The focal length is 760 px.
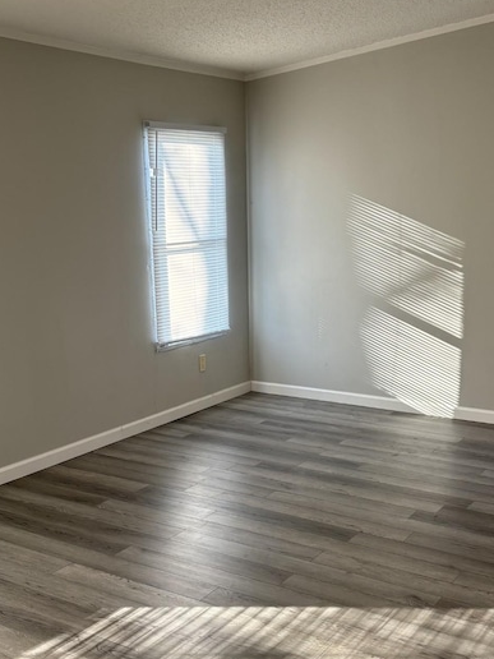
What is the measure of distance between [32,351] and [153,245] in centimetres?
120

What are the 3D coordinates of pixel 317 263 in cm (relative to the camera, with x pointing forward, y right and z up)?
(570, 53, 49)

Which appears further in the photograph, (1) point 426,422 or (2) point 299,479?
(1) point 426,422

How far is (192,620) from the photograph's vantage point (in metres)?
2.71

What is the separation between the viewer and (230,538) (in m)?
3.39

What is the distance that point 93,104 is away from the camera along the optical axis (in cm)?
466

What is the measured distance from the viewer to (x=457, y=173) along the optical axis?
4.94 meters

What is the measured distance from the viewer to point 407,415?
5.29m

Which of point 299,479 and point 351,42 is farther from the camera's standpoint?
point 351,42

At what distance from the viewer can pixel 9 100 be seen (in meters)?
4.16

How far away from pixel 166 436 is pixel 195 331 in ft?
2.89

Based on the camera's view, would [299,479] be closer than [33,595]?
No

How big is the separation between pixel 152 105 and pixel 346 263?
5.64ft

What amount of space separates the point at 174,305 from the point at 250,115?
166 cm

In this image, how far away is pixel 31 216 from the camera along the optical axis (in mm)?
4319

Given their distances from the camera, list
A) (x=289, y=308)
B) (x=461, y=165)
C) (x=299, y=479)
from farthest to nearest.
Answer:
(x=289, y=308) > (x=461, y=165) > (x=299, y=479)

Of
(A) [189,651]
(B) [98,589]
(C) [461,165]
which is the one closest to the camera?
(A) [189,651]

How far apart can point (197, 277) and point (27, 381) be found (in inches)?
64.6

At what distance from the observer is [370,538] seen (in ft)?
10.9

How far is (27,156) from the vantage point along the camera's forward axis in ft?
14.0

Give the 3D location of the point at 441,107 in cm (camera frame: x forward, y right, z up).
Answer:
(496, 125, 142)

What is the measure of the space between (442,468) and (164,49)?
305cm

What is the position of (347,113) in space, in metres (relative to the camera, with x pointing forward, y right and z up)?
(5.38, 0.70, 1.50)
